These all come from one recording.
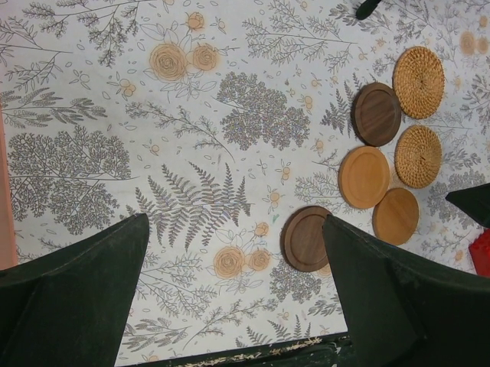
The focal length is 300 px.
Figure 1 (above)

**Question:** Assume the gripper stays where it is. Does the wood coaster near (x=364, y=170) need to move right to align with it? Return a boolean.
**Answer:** false

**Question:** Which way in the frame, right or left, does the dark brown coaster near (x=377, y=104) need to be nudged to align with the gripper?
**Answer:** left

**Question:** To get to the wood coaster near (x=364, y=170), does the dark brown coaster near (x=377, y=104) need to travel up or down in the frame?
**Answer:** down

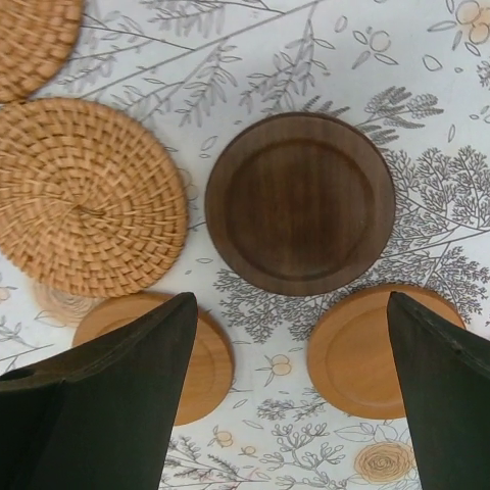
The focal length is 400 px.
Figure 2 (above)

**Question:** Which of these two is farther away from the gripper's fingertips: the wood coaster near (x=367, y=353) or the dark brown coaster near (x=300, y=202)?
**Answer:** wood coaster

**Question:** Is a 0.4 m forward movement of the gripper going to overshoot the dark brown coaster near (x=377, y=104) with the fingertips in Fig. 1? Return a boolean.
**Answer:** true

